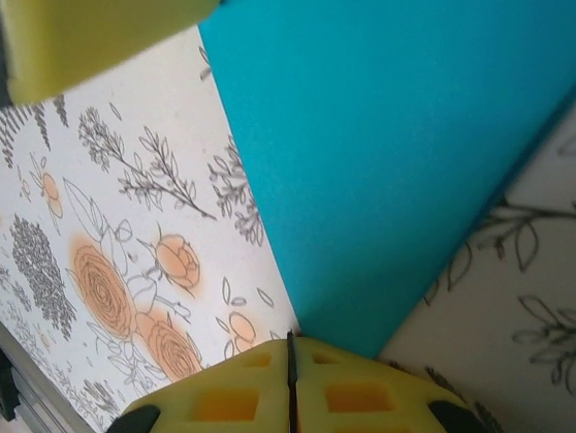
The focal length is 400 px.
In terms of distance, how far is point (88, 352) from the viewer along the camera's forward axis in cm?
18.5

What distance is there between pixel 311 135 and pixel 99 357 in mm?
156

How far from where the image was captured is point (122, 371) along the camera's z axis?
0.166 metres

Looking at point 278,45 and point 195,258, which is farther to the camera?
point 195,258

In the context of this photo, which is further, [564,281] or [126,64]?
[126,64]

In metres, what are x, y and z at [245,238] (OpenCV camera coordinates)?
(-0.010, 0.005, 0.092)

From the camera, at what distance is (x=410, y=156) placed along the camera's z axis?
6.2 cm

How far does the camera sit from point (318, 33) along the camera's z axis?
0.064 metres

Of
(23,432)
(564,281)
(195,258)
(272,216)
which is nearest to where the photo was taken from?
(564,281)

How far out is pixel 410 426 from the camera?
0.058 metres

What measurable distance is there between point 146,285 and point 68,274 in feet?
0.197

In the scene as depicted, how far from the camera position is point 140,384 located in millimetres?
159

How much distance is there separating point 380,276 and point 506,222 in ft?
0.077

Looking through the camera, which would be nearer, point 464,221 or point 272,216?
point 464,221

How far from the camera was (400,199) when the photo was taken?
0.066m

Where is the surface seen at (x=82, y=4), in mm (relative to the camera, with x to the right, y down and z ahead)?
(-26, -27, 49)

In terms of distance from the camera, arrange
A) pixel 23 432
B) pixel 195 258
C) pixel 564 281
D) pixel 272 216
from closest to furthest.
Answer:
pixel 564 281 → pixel 272 216 → pixel 195 258 → pixel 23 432

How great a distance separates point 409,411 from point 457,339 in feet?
0.050

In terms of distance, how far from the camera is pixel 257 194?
0.085 metres

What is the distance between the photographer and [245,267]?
0.096 meters

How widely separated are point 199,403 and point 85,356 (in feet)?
0.494

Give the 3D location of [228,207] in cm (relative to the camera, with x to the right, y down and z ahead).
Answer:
(-1.4, -0.2, 9.2)

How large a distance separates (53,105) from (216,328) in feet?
0.290
